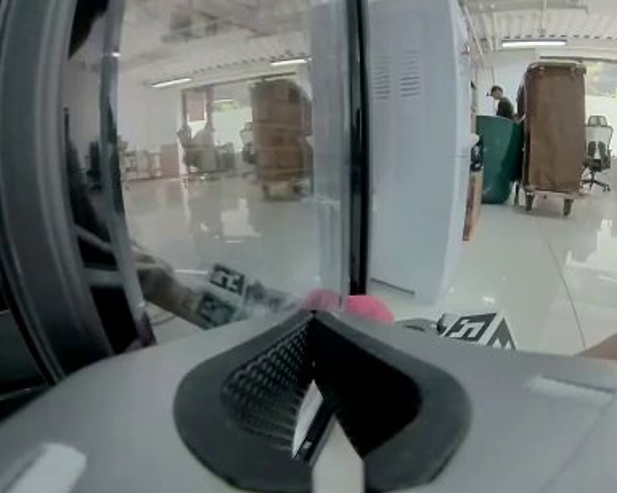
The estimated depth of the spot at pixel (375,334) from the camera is 90 mm.
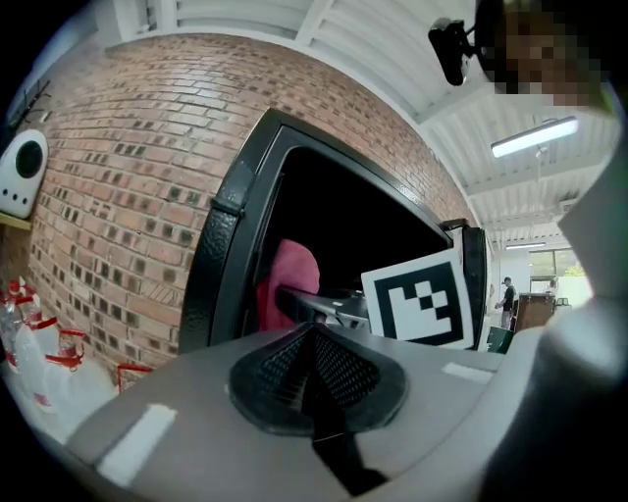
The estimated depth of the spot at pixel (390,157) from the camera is 774 mm.
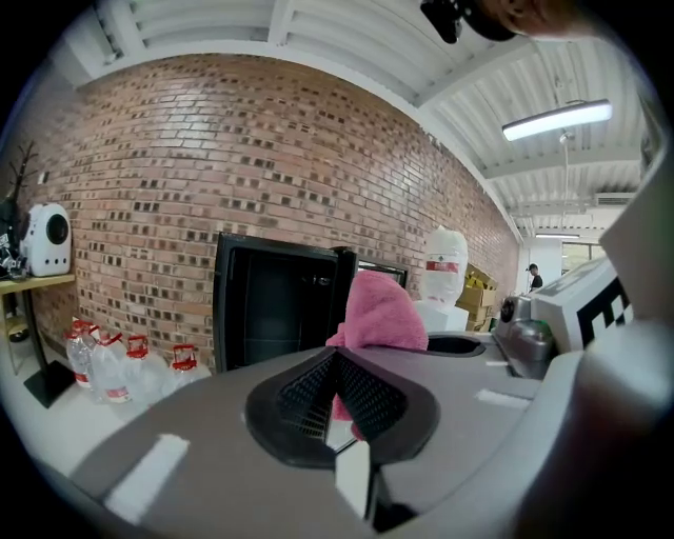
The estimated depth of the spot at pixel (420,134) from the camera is 1111 mm.
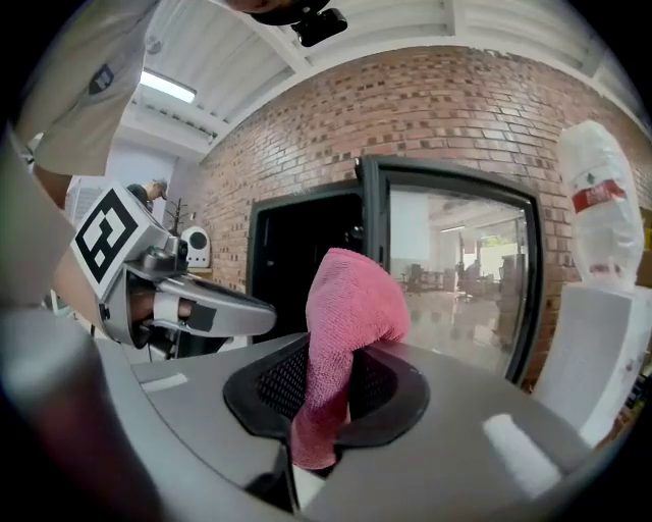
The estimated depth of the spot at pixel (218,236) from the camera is 1289 mm.
